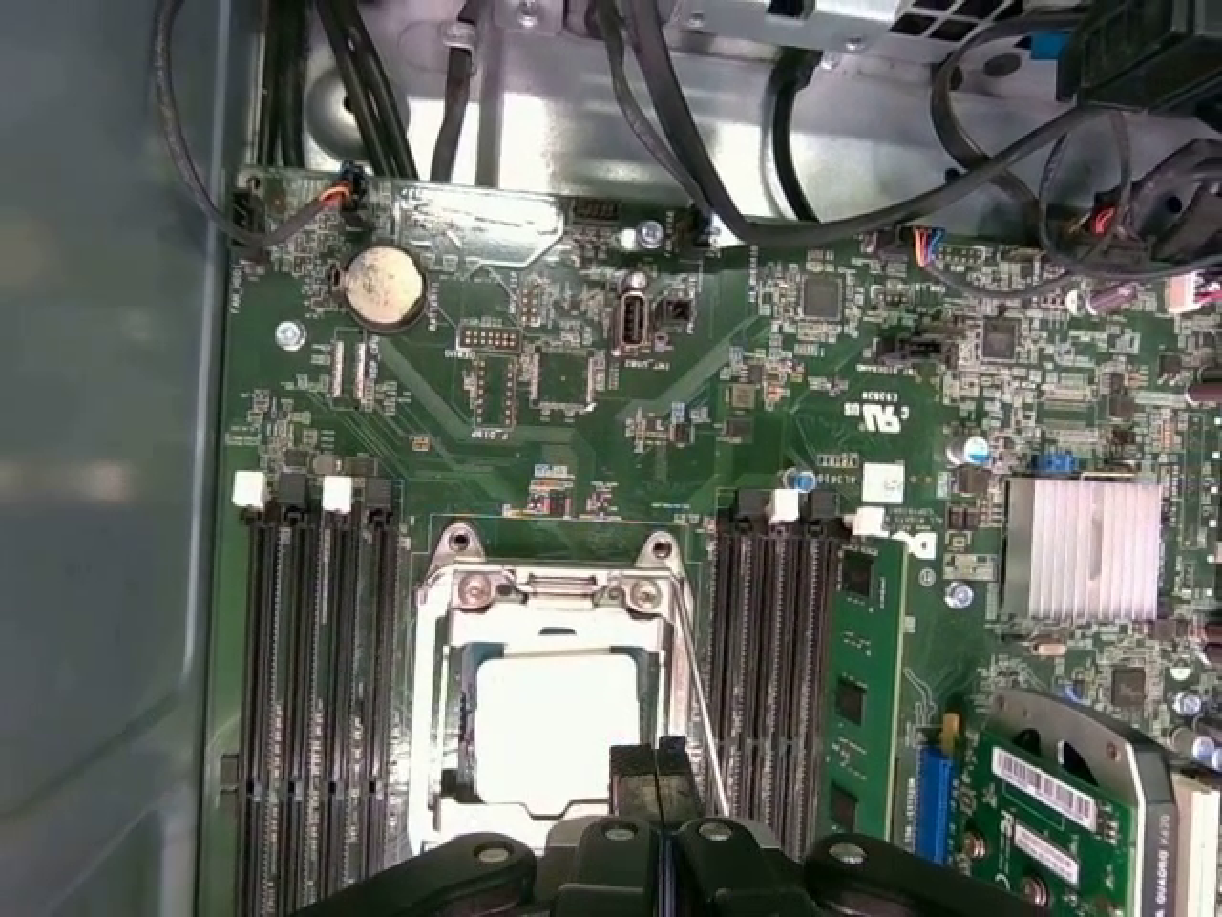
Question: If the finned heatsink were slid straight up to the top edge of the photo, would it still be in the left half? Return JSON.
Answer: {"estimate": "no"}

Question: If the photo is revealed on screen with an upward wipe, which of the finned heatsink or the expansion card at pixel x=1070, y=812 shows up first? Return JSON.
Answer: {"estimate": "the expansion card"}

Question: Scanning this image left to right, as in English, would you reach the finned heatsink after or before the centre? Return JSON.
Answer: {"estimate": "after"}

